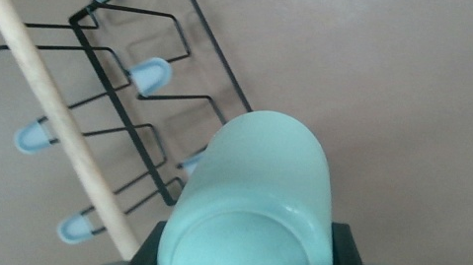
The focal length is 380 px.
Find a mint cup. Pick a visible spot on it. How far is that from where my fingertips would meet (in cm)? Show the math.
Where the fingertips would meet: at (255, 240), depth ≈ 16.4 cm
Mint cup: at (246, 255), depth ≈ 11.6 cm
Ahead = object depth - fingertip depth = 11.6 - 16.4 = -4.8 cm
Right of the fingertips ≈ 0.0 cm
Down from the fingertips ≈ -1.3 cm
Total distance = √(ahead² + right² + down²) = √((-4.8)² + 0.0² + (-1.3)²) = 5.0 cm
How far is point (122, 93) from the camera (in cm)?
41.6
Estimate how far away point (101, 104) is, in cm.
42.2
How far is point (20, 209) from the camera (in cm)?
45.9
